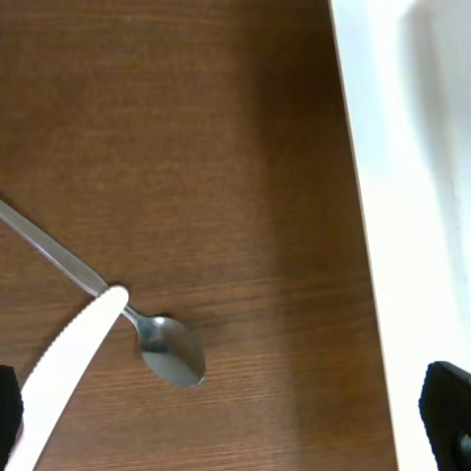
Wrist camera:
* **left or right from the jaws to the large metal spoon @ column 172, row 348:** left
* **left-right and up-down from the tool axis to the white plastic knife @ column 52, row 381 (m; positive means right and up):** (-0.08, -0.08)
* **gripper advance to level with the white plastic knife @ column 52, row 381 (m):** 0.09
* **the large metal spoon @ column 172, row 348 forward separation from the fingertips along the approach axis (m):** 0.10
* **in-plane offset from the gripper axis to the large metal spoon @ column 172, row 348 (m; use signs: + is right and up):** (-0.03, -0.07)
